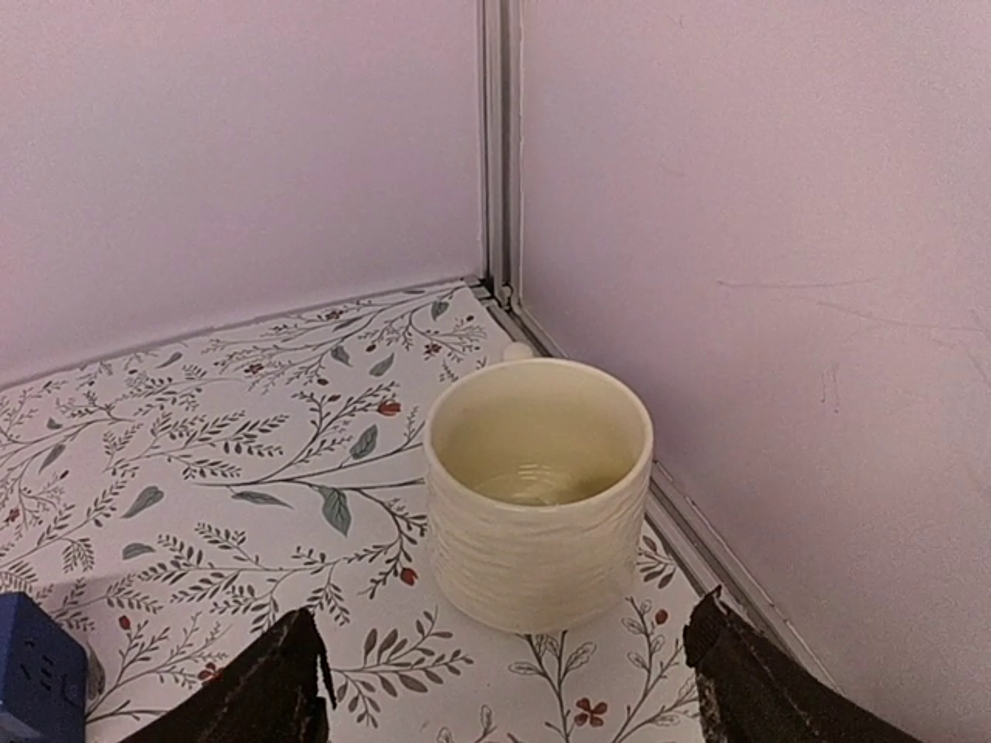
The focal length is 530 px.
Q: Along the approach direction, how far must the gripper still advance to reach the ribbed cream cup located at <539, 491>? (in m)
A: About 0.157 m along the axis.
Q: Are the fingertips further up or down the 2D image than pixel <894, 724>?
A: The fingertips are further up in the 2D image.
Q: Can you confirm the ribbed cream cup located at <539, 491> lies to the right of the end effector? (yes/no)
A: Yes
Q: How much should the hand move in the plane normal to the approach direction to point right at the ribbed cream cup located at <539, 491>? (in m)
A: It's 0.021 m to the right and 0.088 m down in the gripper's frame.
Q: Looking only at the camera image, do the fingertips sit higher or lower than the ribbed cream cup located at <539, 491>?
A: The fingertips are lower in the camera image.
